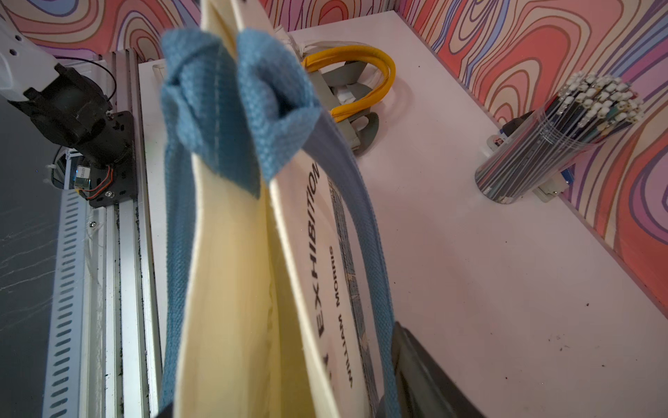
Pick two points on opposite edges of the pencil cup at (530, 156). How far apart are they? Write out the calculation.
Physical size ≈ 8.3 cm
Endpoints: (514, 132), (546, 179)
Size in pixels = sqrt((546 - 514)^2 + (179 - 132)^2) = 57 px
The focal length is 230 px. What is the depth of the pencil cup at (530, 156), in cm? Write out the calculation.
Distance = focal length * physical size / size in pixels = 230 * 8.3 / 57 = 33.5 cm
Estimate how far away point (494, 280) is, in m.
0.37
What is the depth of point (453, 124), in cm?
50.3
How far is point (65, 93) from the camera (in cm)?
32.0
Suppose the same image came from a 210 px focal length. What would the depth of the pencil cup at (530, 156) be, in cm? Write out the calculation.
Distance = focal length * physical size / size in pixels = 210 * 8.3 / 57 = 30.6 cm
